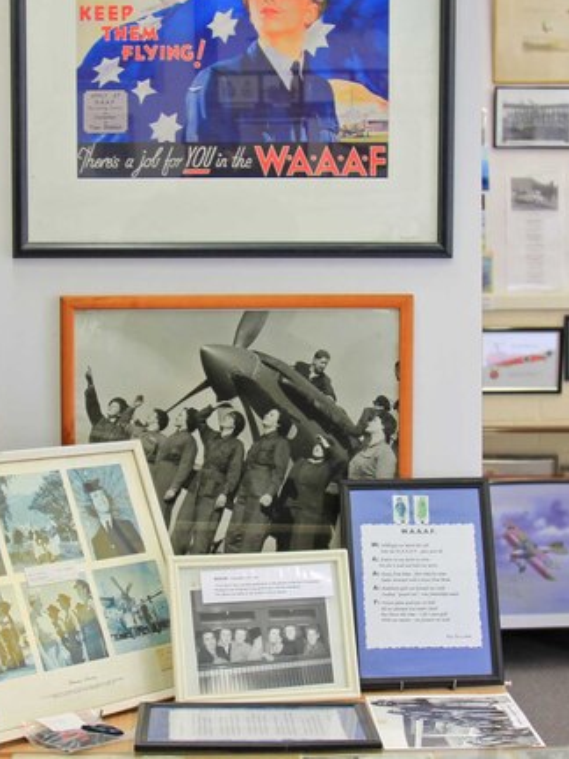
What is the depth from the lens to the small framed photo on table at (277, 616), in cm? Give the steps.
Opposite edges: (171, 628), (355, 628)
True size across the view ≈ 26.9 cm
Size in the image = 355 - 171 = 184 px
Focal length ≈ 1160 px
Depth = focal length · true size / size in the image = 1160 · 26.9 / 184 = 169.6 cm
